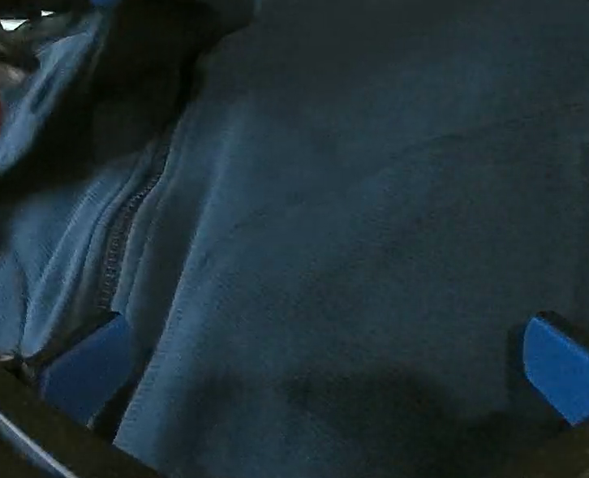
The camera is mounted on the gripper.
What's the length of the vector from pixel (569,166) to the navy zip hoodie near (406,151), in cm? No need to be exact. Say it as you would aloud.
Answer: six centimetres
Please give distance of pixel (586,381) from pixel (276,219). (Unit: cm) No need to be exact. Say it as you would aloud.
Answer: fourteen centimetres
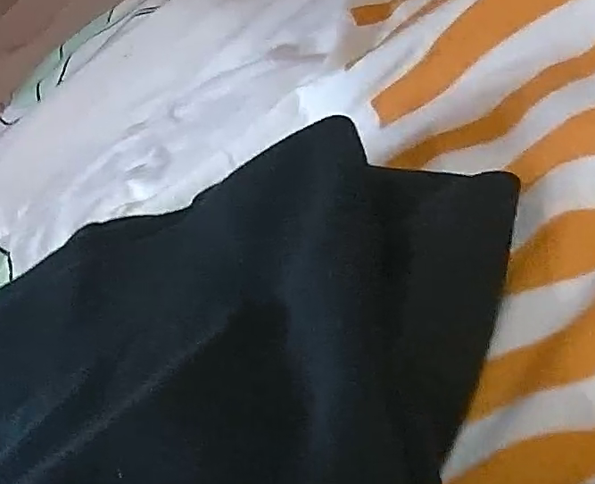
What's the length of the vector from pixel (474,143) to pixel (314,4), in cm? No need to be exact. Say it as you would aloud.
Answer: twenty centimetres
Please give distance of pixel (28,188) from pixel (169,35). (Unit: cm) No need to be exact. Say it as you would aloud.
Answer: seventeen centimetres
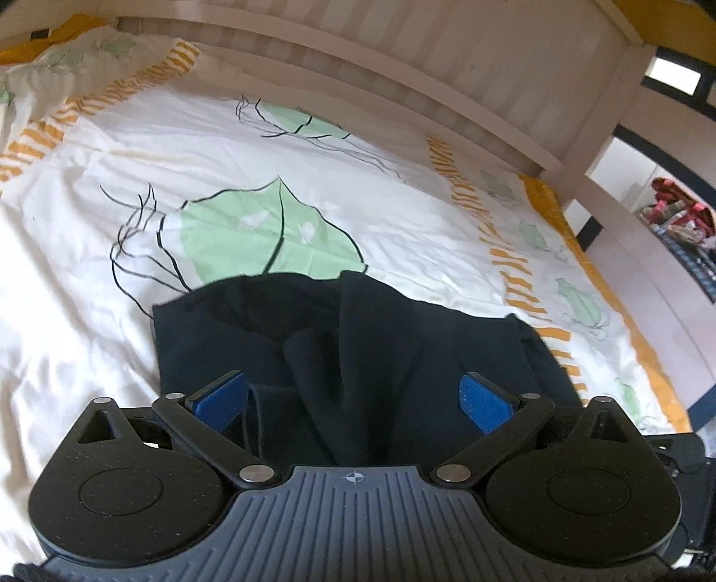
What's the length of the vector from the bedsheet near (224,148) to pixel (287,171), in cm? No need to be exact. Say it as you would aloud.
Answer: eleven centimetres
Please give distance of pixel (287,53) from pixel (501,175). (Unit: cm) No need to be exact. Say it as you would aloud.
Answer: eighty-five centimetres
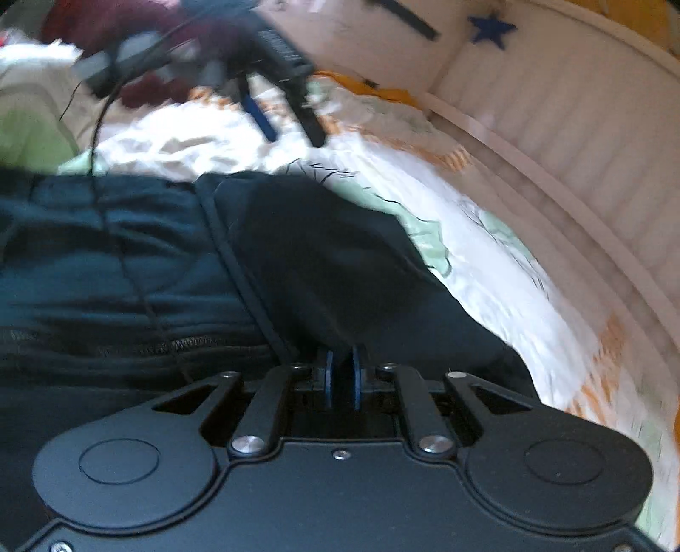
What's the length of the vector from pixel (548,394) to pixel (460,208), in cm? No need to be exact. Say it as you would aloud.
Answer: fifty-five centimetres
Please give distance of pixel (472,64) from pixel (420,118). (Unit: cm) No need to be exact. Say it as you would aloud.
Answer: forty-two centimetres
